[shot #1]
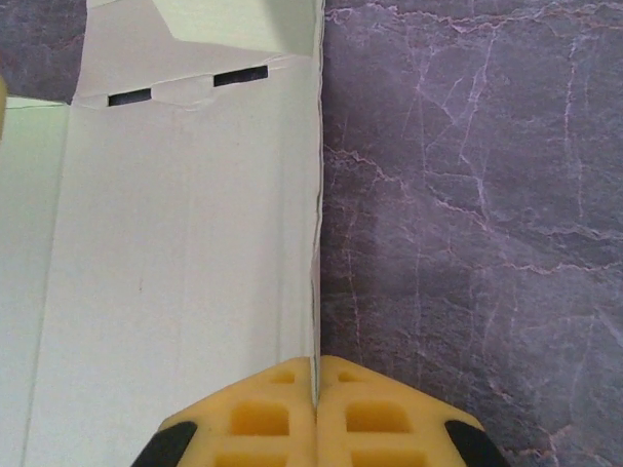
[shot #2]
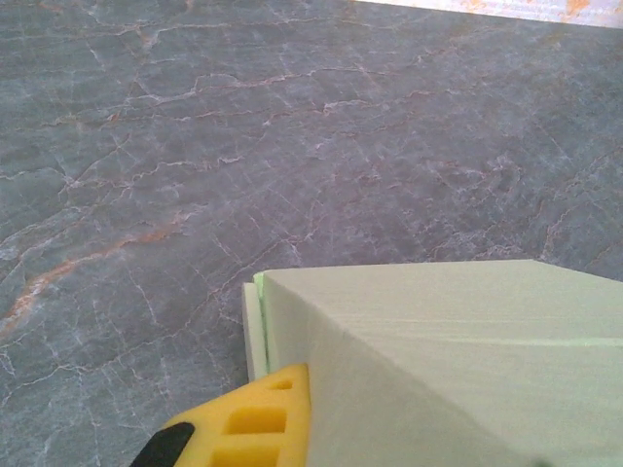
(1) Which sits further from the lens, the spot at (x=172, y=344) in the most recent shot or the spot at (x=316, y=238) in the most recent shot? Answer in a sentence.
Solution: Between the spot at (x=172, y=344) in the most recent shot and the spot at (x=316, y=238) in the most recent shot, the one that lies farther from the camera is the spot at (x=316, y=238) in the most recent shot.
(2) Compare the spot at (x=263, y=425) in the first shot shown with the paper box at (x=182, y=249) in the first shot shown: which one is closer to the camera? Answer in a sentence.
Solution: Of the spot at (x=263, y=425) in the first shot shown and the paper box at (x=182, y=249) in the first shot shown, nearest the camera position is the spot at (x=263, y=425) in the first shot shown.
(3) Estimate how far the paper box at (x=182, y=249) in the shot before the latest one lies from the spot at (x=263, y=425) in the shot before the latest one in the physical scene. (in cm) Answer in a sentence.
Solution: The spot at (x=263, y=425) in the shot before the latest one and the paper box at (x=182, y=249) in the shot before the latest one sit about 6.9 cm from each other.
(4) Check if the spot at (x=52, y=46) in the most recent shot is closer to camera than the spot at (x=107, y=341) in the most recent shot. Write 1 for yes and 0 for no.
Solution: 0
